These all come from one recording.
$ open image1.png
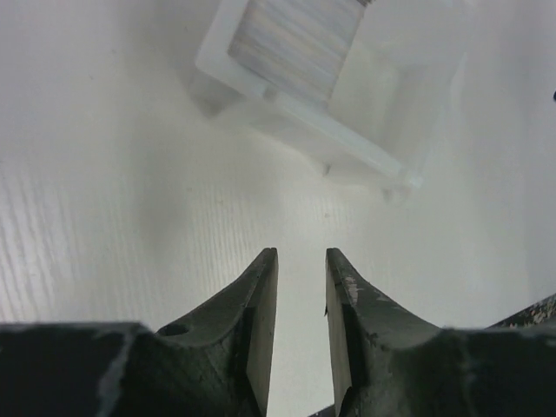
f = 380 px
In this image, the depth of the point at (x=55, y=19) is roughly 20.1 cm.
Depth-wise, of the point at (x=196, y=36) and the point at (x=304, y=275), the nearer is the point at (x=196, y=36).
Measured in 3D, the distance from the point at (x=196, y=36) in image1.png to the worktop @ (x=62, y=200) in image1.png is 12.2 cm.
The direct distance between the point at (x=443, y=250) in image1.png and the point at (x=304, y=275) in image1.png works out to 14.7 cm.
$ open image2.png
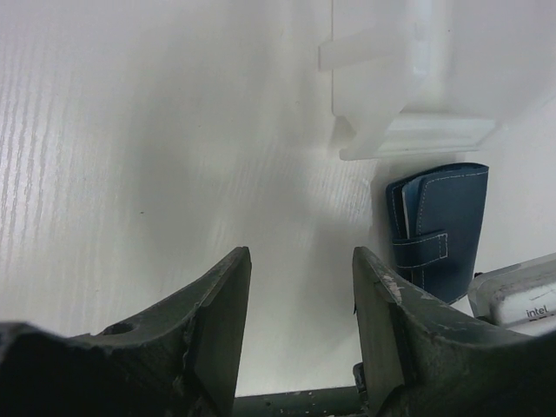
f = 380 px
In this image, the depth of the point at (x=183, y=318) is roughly 8.1 cm.
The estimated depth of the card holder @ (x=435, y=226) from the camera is 24.9 cm.
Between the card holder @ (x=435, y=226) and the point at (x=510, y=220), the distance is 12.7 cm.
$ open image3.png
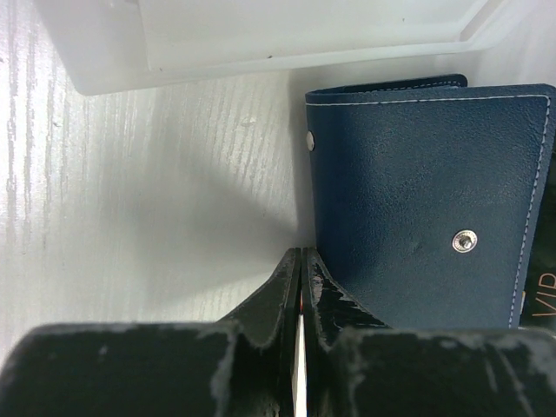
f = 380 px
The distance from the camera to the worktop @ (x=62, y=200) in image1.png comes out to 20.8 cm.
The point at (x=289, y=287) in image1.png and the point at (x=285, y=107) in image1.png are 12.5 cm apart.
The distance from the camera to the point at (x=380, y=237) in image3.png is 12.8 cm.
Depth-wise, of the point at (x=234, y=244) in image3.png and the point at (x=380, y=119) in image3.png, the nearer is the point at (x=380, y=119) in image3.png.
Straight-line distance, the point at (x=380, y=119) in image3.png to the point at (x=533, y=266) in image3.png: 7.9 cm.
